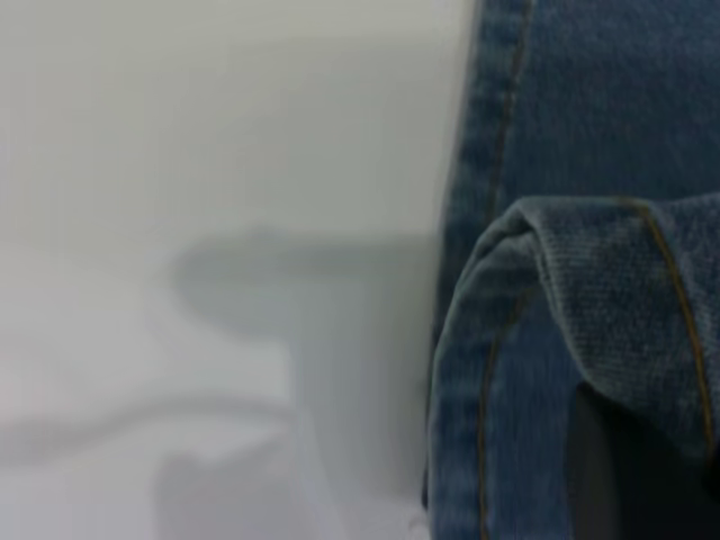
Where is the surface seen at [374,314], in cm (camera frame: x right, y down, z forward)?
(0.2, 1.1, 19.5)

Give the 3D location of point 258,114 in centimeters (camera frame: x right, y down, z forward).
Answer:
(-3.2, -4.8, 20.1)

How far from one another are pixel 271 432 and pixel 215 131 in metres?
0.087

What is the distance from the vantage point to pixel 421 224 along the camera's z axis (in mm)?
200

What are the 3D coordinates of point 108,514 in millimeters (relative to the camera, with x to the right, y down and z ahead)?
(-67, 62, 181)

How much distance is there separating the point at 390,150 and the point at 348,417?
0.259 ft

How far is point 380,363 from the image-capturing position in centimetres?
19.3

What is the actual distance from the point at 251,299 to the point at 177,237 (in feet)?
0.088

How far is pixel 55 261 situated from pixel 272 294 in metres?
0.058

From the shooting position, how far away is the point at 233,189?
0.196 m

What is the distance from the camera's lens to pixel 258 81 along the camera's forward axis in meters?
0.203

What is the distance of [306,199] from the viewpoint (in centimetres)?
19.8

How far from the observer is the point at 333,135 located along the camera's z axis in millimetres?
203

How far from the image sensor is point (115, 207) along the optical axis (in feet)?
0.626

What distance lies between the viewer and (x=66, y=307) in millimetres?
185

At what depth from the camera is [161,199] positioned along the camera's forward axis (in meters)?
0.193

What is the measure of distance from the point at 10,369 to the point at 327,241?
9.0cm

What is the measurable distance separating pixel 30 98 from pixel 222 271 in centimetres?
7.2
